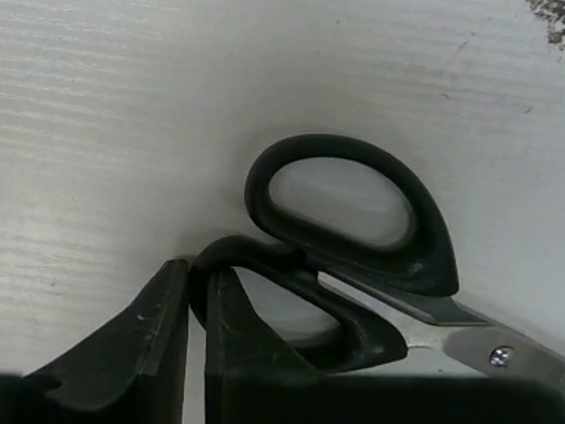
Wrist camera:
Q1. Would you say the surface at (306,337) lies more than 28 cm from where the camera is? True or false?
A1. False.

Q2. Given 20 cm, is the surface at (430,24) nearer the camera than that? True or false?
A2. True.

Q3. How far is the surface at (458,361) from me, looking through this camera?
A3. 16.1 cm.

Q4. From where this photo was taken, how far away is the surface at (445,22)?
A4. 13.4 cm.

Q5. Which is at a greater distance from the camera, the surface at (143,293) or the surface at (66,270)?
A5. The surface at (66,270).

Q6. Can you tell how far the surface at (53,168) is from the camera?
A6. 13.4 cm.

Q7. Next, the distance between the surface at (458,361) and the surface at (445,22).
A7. 8.8 cm.

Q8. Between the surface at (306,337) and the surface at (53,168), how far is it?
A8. 8.1 cm.

